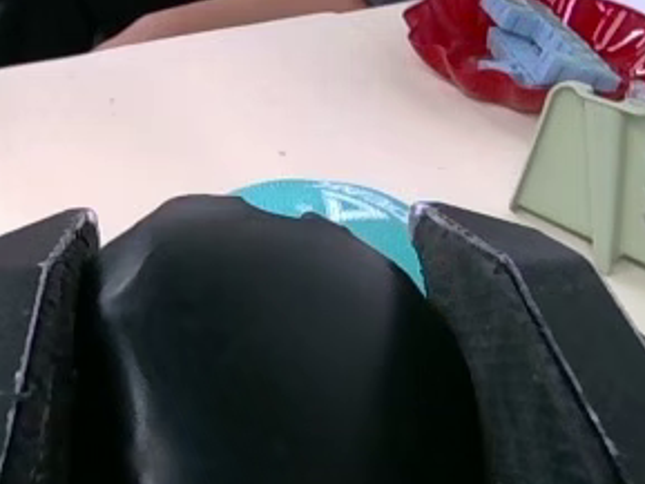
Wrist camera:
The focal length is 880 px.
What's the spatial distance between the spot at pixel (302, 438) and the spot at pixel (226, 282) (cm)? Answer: 1.6
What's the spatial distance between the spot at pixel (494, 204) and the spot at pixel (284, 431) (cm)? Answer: 59.1
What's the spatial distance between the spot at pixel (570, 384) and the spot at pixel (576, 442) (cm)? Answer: 0.4
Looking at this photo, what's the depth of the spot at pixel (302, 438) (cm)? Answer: 7.2
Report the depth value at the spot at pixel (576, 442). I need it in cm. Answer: 6.5
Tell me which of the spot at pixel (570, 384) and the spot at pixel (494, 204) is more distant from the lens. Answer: spot at pixel (494, 204)
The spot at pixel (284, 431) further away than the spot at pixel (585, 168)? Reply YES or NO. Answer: NO
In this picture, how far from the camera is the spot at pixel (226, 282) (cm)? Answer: 7.9
